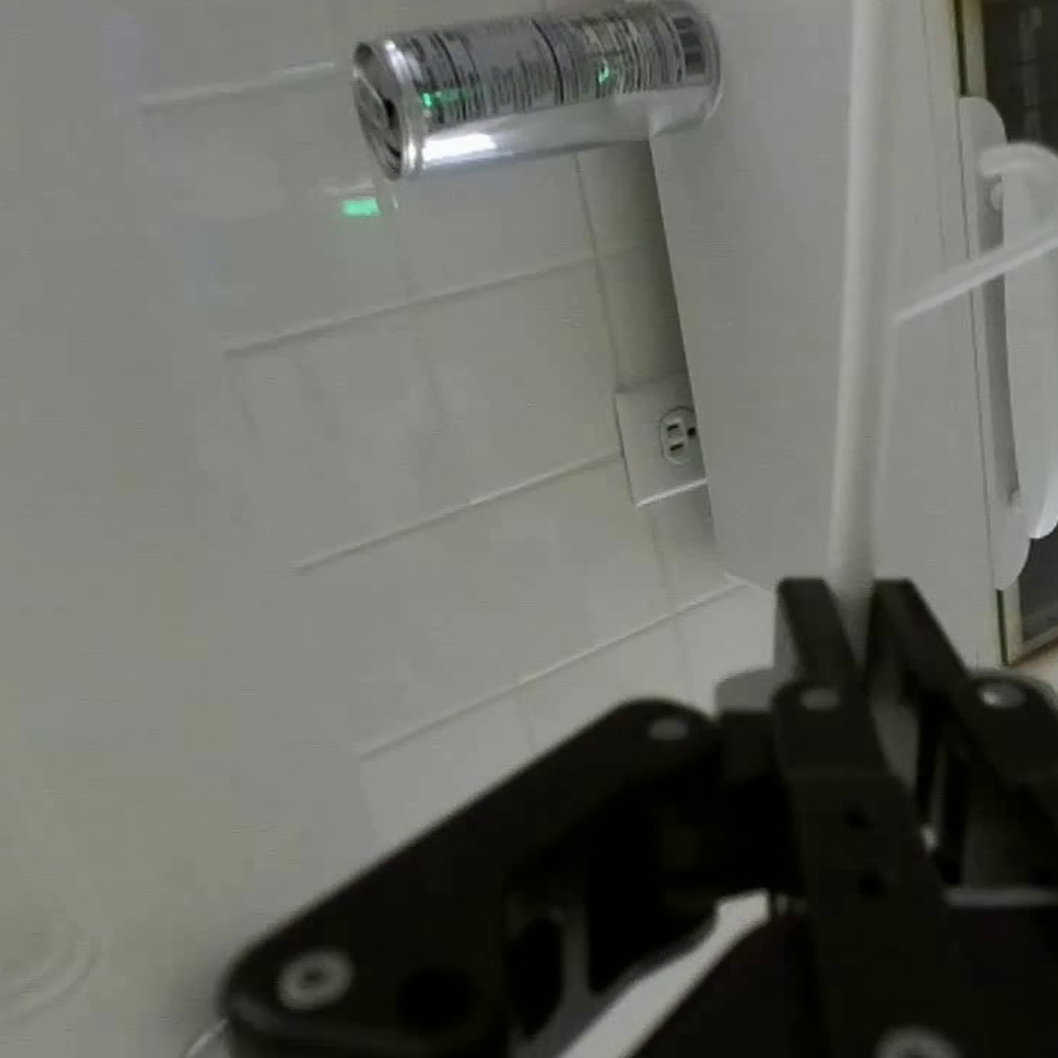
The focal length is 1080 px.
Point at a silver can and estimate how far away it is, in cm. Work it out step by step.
Pixel: (500, 90)
Opposite edges: (359, 112), (717, 54)
Span in pixels = sqrt((717 - 359)**2 + (112 - 54)**2) = 363 px
True span ~ 16.2 cm
Distance = focal length * true span / span in pixels = 1080 * 16.2 / 363 = 48.2 cm
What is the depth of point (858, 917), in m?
0.084
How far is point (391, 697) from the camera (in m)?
0.603
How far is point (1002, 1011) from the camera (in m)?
0.083
